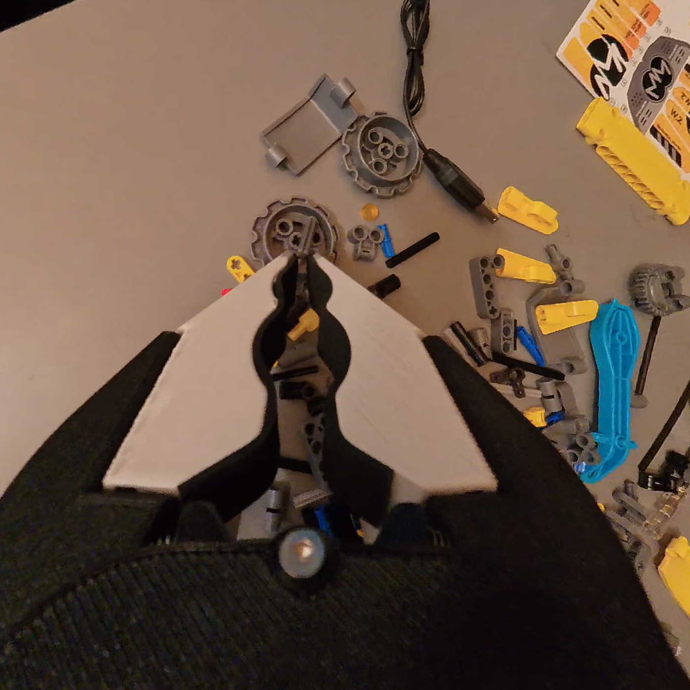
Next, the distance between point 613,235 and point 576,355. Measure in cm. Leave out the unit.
8.0
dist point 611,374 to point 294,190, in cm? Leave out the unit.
19.0
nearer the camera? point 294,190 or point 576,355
point 294,190
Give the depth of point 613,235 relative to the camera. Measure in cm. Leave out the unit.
24.2
